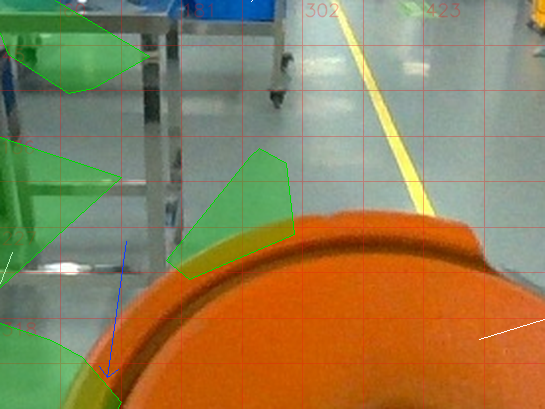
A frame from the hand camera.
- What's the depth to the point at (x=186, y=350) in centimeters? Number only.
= 7.0
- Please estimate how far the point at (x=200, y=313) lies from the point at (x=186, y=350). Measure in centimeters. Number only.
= 0.4
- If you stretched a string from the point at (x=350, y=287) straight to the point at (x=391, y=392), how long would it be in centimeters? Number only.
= 1.1
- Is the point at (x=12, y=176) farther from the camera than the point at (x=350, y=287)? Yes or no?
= Yes.
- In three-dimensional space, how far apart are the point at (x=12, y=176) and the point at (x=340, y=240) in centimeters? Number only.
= 243.3
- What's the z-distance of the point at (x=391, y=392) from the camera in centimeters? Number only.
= 7.2
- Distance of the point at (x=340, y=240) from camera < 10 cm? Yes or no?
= Yes.
